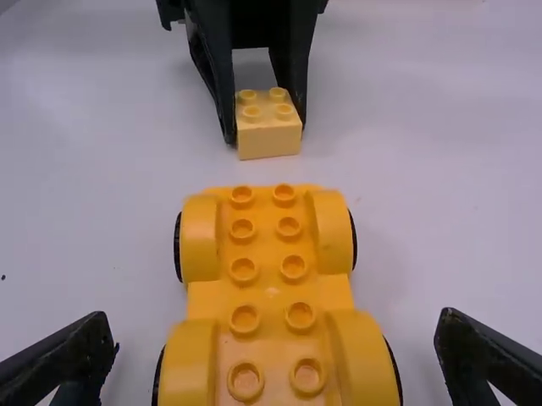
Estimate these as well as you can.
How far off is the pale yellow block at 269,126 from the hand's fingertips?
My estimate: 100 millimeters.
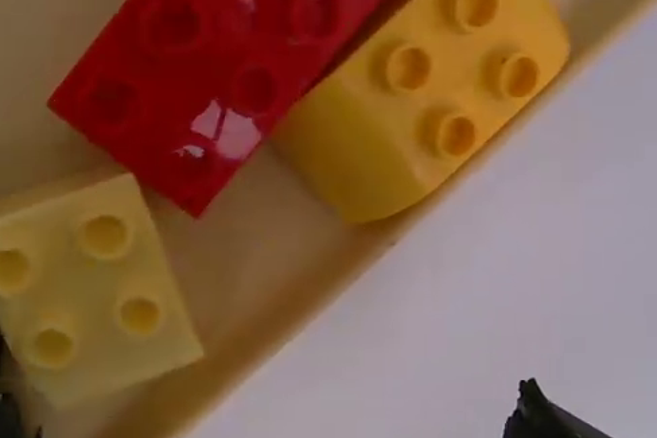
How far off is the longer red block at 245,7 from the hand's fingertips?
My estimate: 72 millimeters.
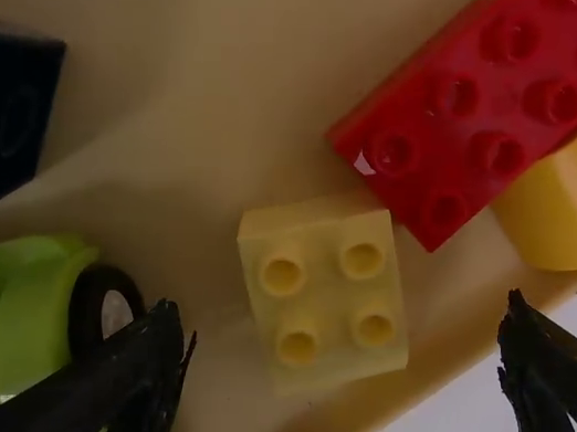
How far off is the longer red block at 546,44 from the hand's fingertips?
My estimate: 73 millimeters.
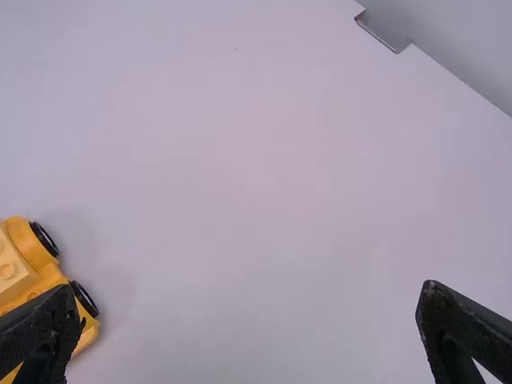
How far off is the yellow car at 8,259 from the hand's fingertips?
My estimate: 165 millimeters.
